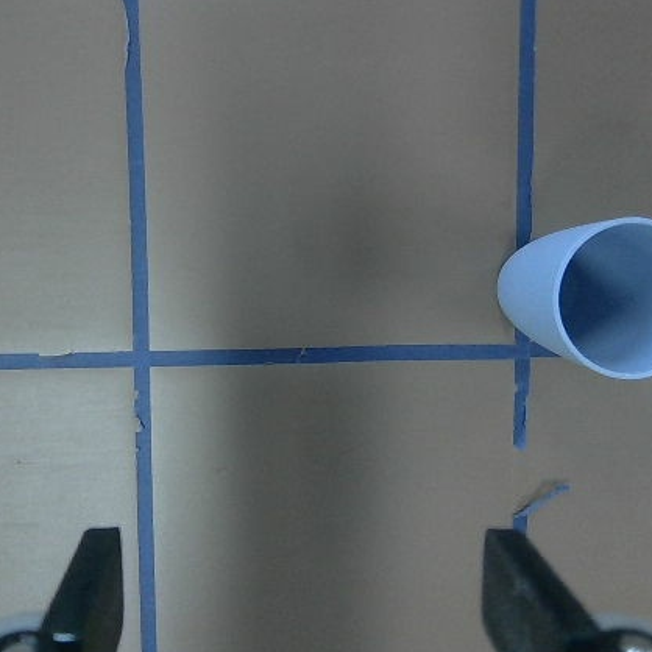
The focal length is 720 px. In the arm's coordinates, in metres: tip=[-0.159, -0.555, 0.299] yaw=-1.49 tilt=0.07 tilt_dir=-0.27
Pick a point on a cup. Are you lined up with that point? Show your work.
Cup: at (610, 294)
Where the gripper would land: (255, 364)
Error right in the picture ≈ 0.213 m
Error up in the picture ≈ 0.042 m
Picture right, in the arm's axes = (cos(yaw), sin(yaw)) = (cos(-1.49), sin(-1.49)) = (0.081, -0.997)
Picture up, in the arm's axes = (-sin(yaw), cos(yaw)) = (0.997, 0.081)
Move = error right × picture right + error up × picture up = 0.213 × (0.081, -0.997) + 0.042 × (0.997, 0.081) = (0.059, -0.209) m
New position = tip + move = (-0.159, -0.555) + (0.059, -0.209) = (-0.100, -0.764) m
Distance to move = √(0.059² + (-0.209)²) = 0.217 m
Lined up (within 0.02 m)? 0.217 ≥ 0.02, so no
